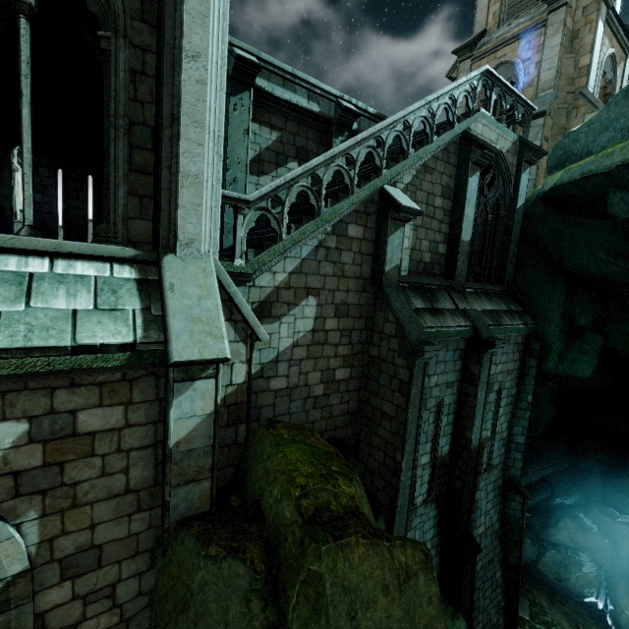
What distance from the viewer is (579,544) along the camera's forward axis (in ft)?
53.3

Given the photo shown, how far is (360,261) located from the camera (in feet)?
26.4

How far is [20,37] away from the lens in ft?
12.5

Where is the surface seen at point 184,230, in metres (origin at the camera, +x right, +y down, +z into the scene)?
(-1.94, -1.25, 4.70)

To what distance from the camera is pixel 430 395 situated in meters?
8.81

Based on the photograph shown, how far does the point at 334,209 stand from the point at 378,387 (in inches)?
180

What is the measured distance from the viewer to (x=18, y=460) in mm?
3693

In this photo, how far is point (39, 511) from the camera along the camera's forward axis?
12.7 ft

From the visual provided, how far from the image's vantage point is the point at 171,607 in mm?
4023

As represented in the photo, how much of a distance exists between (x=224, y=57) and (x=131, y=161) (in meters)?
2.31

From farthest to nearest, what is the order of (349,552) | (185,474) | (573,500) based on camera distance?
(573,500)
(185,474)
(349,552)

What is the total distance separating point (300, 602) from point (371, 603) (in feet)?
2.77

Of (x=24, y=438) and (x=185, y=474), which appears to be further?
(x=185, y=474)

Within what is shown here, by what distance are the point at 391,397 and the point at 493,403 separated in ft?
18.0

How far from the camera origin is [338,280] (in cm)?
773

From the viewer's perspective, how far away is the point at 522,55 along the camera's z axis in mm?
14633

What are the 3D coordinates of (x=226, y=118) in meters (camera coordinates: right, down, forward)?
(-2.21, -4.93, 7.91)

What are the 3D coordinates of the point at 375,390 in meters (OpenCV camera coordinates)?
(1.61, 2.00, 8.25)

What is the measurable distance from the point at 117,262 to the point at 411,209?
6226 mm

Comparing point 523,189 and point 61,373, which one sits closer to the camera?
point 61,373

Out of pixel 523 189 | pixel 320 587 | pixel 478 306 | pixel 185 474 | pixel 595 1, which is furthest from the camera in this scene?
pixel 595 1

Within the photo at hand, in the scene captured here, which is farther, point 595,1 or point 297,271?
point 595,1

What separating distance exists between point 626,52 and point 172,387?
24.1 metres
